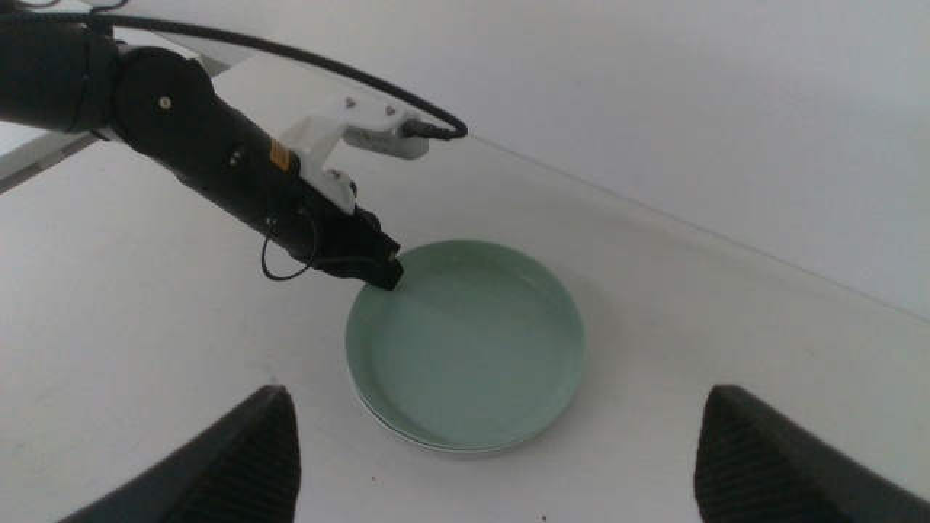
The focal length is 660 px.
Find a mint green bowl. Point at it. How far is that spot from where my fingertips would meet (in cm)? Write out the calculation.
Where the fingertips would meet: pixel (501, 435), depth ≈ 11.9 cm
Mint green bowl: pixel (467, 340), depth ≈ 54.9 cm
Forward = object depth - fingertip depth = 54.9 - 11.9 = 43.0 cm
Right of the fingertips ≈ -0.5 cm
Down from the fingertips ≈ 3.5 cm
Straight-line distance = sqrt(forward^2 + right^2 + down^2) = sqrt(43.0^2 + (-0.5)^2 + 3.5^2) = 43.1 cm
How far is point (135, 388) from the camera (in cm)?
51.1
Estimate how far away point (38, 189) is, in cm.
65.8
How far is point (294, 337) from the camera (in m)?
0.55
